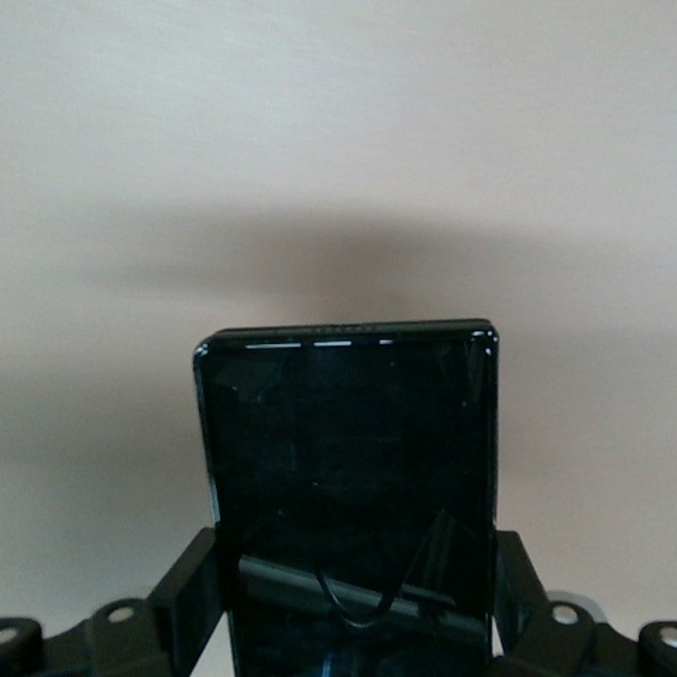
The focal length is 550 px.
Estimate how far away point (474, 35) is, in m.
0.195
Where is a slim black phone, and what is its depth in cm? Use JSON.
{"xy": [350, 433], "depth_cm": 13.4}
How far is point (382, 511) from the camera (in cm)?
13.9
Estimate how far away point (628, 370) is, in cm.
25.5
